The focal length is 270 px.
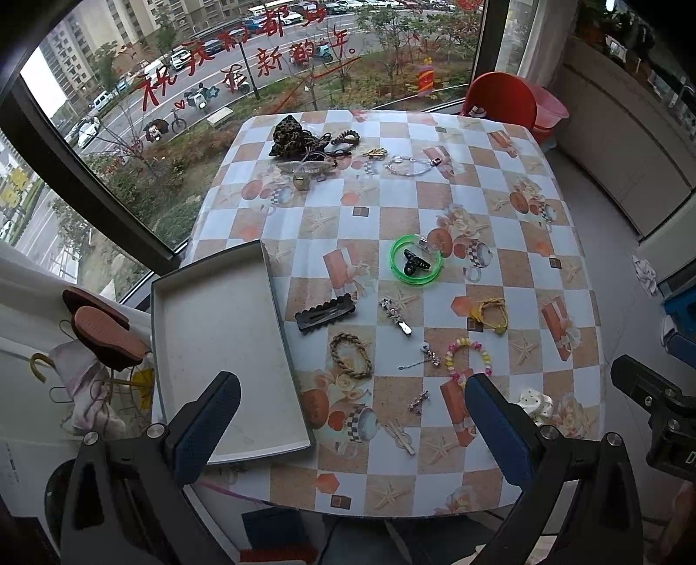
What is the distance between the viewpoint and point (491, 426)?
8.2cm

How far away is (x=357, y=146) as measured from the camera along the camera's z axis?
0.479 metres

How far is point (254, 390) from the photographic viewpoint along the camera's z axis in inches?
12.82

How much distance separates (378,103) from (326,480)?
117.8 cm

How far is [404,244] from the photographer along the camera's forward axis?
15.44 inches

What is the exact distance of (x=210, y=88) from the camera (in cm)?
48.3

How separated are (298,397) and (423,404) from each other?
15.6 centimetres

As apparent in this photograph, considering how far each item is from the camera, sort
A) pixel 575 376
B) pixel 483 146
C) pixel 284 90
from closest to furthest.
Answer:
pixel 575 376, pixel 483 146, pixel 284 90

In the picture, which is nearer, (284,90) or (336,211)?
(336,211)

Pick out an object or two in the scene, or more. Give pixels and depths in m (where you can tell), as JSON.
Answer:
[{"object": "braided band", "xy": [349, 356]}, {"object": "black hair clip", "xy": [325, 312], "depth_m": 0.360}, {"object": "empty grey tray", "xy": [222, 330], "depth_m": 0.356}, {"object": "green bangle", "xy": [394, 268]}, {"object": "leopard scrunchie", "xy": [293, 135], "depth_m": 0.448}]

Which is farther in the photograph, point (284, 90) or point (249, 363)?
point (284, 90)

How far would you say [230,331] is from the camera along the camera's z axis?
355 millimetres

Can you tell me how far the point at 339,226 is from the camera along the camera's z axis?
41.0 centimetres

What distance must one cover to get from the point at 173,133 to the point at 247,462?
799 mm

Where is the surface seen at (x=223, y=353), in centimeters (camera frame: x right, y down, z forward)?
(-18.0, 7.9, 34.4)

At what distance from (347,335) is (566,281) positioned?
0.378 m

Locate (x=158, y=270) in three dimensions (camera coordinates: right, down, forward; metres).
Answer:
(-0.687, -0.096, 0.778)

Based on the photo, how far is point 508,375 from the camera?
0.314 metres
